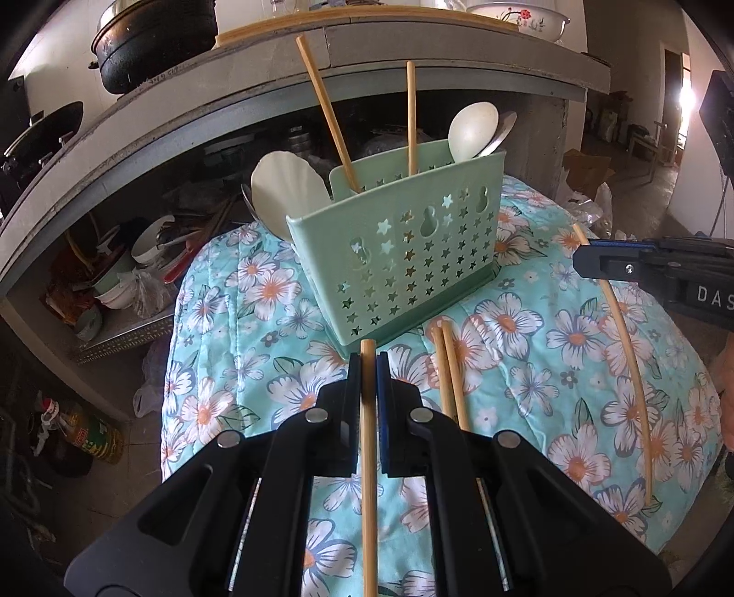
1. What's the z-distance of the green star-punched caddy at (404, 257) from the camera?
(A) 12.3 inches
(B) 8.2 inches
(B) 8.2 inches
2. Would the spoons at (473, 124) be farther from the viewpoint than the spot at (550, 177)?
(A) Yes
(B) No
(B) No
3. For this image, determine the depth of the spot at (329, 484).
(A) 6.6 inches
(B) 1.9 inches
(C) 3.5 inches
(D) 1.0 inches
(A) 6.6 inches
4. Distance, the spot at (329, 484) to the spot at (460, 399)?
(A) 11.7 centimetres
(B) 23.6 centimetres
(A) 11.7 centimetres
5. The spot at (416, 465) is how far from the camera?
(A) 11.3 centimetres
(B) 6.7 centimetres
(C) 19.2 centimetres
(B) 6.7 centimetres
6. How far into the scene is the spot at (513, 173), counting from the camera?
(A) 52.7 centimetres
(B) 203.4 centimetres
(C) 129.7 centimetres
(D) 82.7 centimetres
(A) 52.7 centimetres
